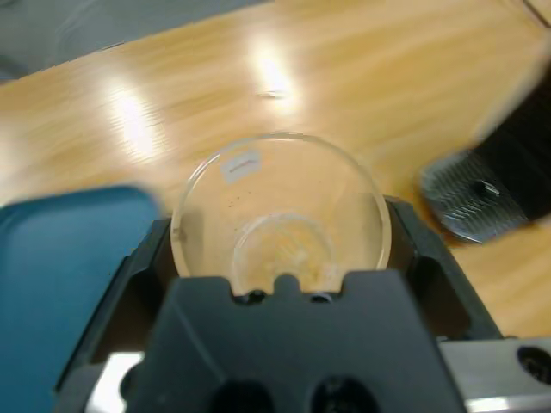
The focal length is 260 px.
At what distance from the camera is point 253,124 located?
286 mm

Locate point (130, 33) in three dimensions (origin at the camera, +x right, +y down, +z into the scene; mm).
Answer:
(-746, -936, 1244)

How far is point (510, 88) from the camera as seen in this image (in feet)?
0.998

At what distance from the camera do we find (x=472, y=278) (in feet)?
0.740

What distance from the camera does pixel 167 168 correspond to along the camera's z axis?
26.7cm

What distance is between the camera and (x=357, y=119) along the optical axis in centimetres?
28.8

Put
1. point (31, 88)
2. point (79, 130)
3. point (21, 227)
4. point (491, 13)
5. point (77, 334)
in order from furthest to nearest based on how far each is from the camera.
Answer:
point (491, 13), point (31, 88), point (79, 130), point (21, 227), point (77, 334)

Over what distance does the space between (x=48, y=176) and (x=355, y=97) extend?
1.134 feet

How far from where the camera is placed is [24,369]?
0.650 feet

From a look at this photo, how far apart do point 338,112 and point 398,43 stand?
0.144 metres

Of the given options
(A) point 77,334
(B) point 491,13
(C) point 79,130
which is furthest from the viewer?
(B) point 491,13

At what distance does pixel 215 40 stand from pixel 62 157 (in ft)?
0.764

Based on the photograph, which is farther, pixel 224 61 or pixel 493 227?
pixel 224 61

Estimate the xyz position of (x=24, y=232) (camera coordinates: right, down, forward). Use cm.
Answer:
(-24.4, 0.9, 23.8)

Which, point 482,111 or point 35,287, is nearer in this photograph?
point 35,287

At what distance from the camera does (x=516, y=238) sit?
238 mm

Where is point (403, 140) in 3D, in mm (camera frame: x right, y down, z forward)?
(133, -90, 278)

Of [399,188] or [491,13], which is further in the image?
[491,13]

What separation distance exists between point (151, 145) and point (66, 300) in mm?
168

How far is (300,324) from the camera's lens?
1.89 inches

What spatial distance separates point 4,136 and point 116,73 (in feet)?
0.479

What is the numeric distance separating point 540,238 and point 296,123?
26.7 centimetres

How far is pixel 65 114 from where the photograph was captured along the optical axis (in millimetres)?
291
